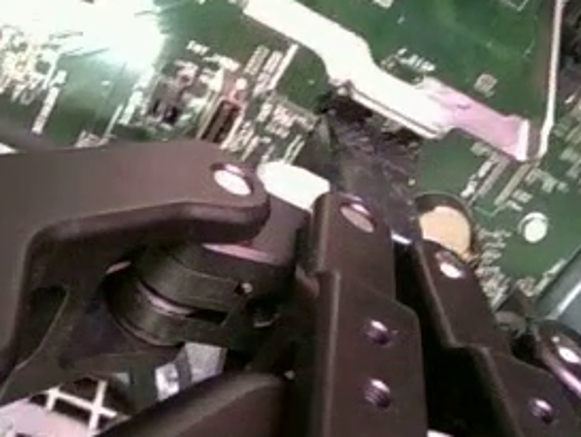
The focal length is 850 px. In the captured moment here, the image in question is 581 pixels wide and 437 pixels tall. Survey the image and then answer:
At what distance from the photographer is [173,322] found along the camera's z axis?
109 millimetres

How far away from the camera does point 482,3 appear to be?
0.196 metres

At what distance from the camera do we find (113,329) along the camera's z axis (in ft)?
0.353

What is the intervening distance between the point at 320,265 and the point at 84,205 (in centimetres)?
3.0

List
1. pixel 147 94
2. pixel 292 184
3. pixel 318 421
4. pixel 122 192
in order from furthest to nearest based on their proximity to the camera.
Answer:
pixel 147 94 → pixel 292 184 → pixel 122 192 → pixel 318 421

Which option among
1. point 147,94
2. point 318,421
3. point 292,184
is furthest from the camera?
point 147,94

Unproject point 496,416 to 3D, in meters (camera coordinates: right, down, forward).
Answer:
(0.022, 0.021, 0.092)

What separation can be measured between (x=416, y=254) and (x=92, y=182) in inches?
2.03

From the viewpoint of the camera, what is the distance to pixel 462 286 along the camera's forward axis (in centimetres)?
12.4

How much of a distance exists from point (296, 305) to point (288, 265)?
0.013 m

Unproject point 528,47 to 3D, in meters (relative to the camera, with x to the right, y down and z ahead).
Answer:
(0.057, -0.040, 0.202)

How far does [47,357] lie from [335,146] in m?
0.071

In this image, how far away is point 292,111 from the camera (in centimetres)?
20.7

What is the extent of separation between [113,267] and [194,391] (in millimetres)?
30

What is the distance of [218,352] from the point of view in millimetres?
117

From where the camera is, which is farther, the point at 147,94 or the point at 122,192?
the point at 147,94

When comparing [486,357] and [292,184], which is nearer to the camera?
[486,357]

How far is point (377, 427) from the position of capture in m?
0.078

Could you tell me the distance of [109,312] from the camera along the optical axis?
0.109 m

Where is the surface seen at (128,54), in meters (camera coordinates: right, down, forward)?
(-0.038, -0.038, 0.198)

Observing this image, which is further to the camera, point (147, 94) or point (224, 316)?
point (147, 94)

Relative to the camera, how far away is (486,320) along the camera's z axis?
0.384 ft
